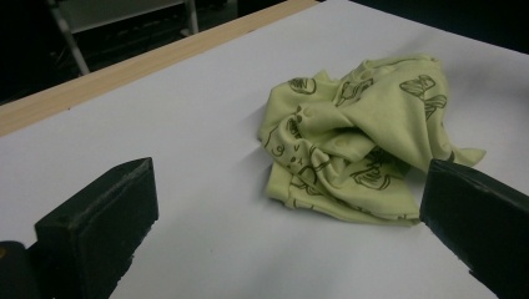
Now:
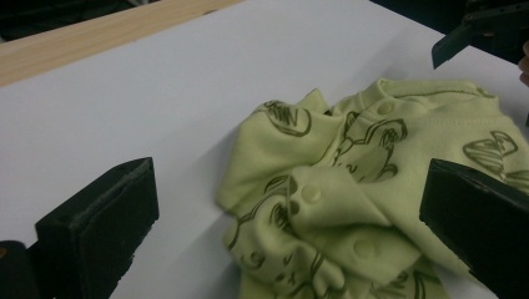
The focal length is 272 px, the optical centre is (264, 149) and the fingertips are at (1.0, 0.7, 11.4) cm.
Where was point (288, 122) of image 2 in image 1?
[301, 86]
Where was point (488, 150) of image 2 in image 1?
[415, 84]
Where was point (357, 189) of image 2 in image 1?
[334, 108]
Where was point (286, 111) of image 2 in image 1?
[300, 81]
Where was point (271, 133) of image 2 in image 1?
[290, 94]
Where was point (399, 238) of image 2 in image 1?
[362, 136]
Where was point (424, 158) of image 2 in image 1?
[376, 92]
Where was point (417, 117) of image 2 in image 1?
[381, 75]
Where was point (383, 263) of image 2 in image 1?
[351, 147]
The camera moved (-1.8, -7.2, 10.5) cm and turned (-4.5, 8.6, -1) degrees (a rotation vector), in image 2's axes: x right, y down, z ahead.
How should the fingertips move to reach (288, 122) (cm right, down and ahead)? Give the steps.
Same point in image 1: (301, 86)
Lens distortion: small
Corrected for the turn = (301, 86) rotated by (4.5, -8.6, 1) degrees = (262, 64)
Parallax in y = 64 − 122 = -58 px
Pixels from centre = 64 − 149 = -85 px
Depth = (focal length × move down − pixels from centre × move ahead) ÷ parallax = (272 × (-7.2) − (-85) × 10.5) ÷ (-58) = (-1958.4 − (-892.5)) ÷ (-58) = -1065.9 ÷ (-58) = 18.4 cm
Right of the camera = (x − centre x) × depth ÷ focal length = (288 − 264) × 18.4 ÷ 272 = 1.6 cm
Down from the camera = (y − centre y) × depth ÷ focal length = (122 − 149) × 18.4 ÷ 272 = -1.8 cm
From the fingertips = (right, down, depth) − fingertips = (1.6, -1.8, 18.4) − (1.0, 0.7, 11.4) = (0.6, -2.5, 7.0) cm
Between the fingers? no
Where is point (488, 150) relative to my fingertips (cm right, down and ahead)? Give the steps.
Same point in image 1: (415, 84)
Lens distortion: small
Corrected for the turn = (415, 84) rotated by (4.5, -8.6, 1) degrees = (369, 68)
Parallax in x = 369 − 488 = -119 px
Pixels from centre = 369 − 264 = 105 px
Depth = (focal length × move right − pixels from centre × move ahead) ÷ parallax = (272 × (-1.8) − 105 × 10.5) ÷ (-119) = (-489.6 − 1102.5) ÷ (-119) = -1592.1 ÷ (-119) = 13.4 cm
Right of the camera ≈ 11.2 cm
Down from the camera ≈ 0.0 cm
From the fingertips = (right, down, depth) − fingertips = (11.2, 0.0, 13.4) − (1.0, 0.7, 11.4) = (10.2, -0.7, 2.0) cm
Between the fingers? no
